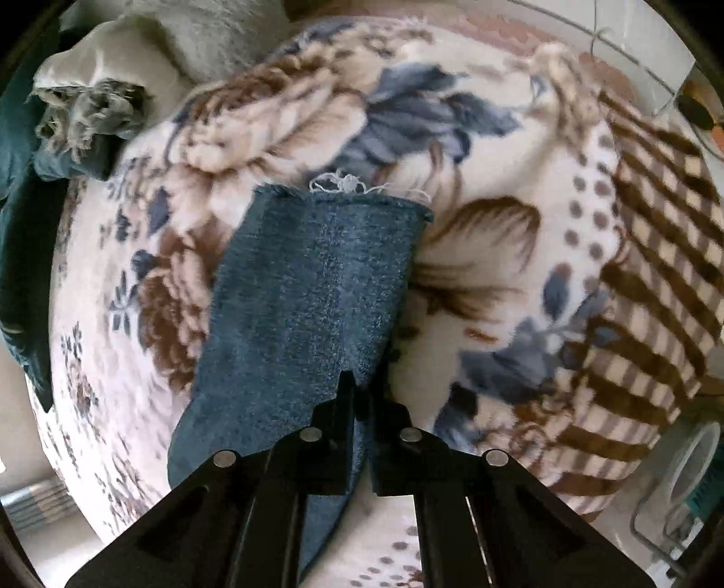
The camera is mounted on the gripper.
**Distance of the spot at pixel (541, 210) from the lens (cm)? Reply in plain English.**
From where the picture was taken, the spot at pixel (541, 210) is about 11.3 centimeters away.

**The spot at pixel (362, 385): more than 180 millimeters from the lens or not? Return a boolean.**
False

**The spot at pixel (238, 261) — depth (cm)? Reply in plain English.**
From where the picture was taken, the spot at pixel (238, 261) is about 13.8 centimeters away.

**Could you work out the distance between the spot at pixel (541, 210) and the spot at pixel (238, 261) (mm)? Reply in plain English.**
The straight-line distance between the spot at pixel (541, 210) and the spot at pixel (238, 261) is 160 millimeters.

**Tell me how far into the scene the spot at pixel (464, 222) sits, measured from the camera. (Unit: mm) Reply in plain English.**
The camera sees the spot at pixel (464, 222) at a depth of 122 millimeters.

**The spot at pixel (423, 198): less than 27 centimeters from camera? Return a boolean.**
True

